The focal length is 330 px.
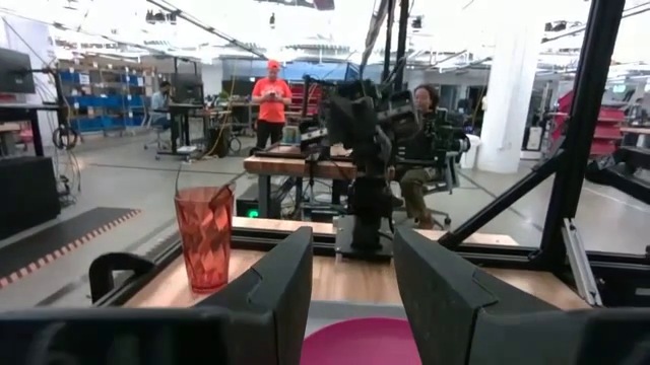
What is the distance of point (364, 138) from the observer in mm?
480

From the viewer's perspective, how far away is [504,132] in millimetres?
4524

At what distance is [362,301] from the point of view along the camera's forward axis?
1.703 ft

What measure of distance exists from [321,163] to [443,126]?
0.62 meters

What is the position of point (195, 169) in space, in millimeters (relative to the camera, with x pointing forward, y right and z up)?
(4599, -1846, 216)

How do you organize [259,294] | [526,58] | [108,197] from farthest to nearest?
[526,58], [108,197], [259,294]

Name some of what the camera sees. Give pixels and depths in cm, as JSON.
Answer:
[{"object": "cup", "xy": [203, 238], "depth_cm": 49.9}]

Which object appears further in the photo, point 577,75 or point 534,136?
point 534,136

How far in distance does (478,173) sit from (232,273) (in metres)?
4.77

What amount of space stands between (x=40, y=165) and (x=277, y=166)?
2.48 m

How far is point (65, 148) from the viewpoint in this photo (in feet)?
12.89

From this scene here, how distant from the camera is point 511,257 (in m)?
0.64

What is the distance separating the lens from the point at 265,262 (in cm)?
7.7

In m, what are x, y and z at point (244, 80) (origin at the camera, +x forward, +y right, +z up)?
(5.293, -1.338, 1.689)

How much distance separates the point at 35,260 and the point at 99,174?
2.42 meters

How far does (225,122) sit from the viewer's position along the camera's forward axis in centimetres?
530.1

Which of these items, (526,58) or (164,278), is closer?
(164,278)

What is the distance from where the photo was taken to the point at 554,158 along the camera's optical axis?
22.89 inches
